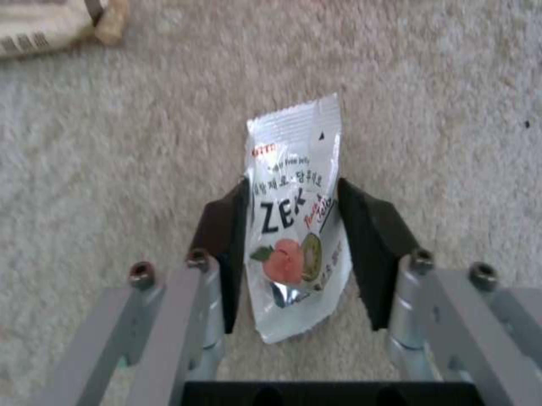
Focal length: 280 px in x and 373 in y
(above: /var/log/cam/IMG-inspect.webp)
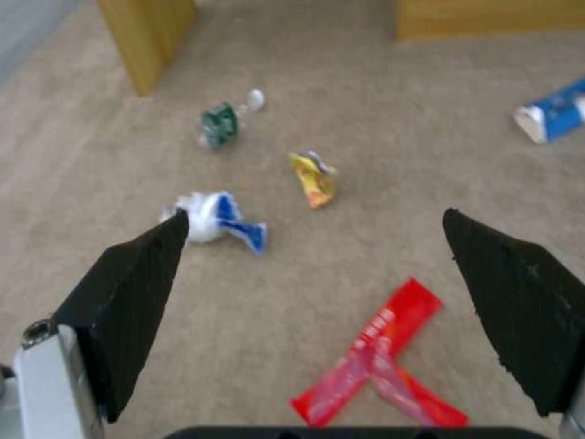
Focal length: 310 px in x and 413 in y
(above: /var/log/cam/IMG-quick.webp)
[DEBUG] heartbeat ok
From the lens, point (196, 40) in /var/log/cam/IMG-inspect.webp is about 5.4 inches away.
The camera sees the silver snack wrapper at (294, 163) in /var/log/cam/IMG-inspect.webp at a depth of 4.9 inches.
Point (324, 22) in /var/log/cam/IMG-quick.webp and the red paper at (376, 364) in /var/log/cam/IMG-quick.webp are 28.3 inches apart.
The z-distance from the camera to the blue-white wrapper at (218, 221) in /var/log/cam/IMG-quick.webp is 19.8 inches.
